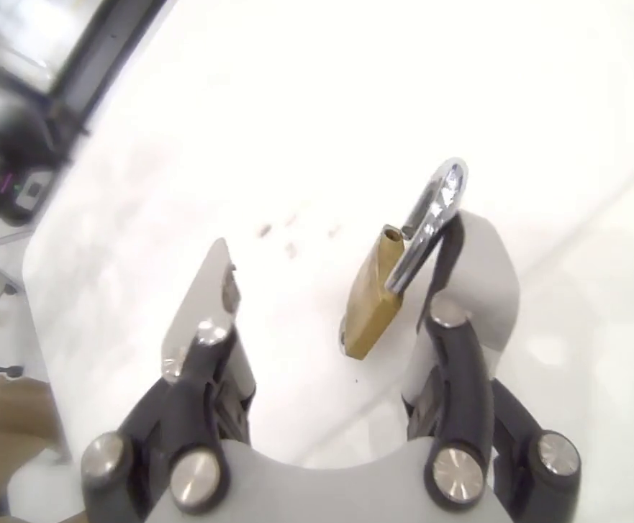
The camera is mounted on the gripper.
hey which is further back, the surface at (112, 389) or the surface at (469, 311)
[a] the surface at (112, 389)
[b] the surface at (469, 311)
a
How far is the surface at (596, 15) from where the picture was taken?
[a] 3 inches
[b] 1 inch
[c] 10 inches
[d] 5 inches
d
The surface at (574, 355) closer than 3 inches to the lens?
[a] Yes
[b] No
b
ok so the surface at (409, 88) and the surface at (220, 224), which one is further away from the camera in this shot
[a] the surface at (409, 88)
[b] the surface at (220, 224)
b
Let me check the distance from the surface at (469, 311) to the surface at (95, 242).
[a] 8 inches
[b] 14 inches
b
Could you work out the distance between the surface at (409, 88) and the surface at (596, 15)?
[a] 2 inches
[b] 3 inches
b
Looking at this photo, what's the depth of the surface at (95, 242)?
[a] 5 inches
[b] 3 inches
[c] 8 inches
[d] 13 inches
d
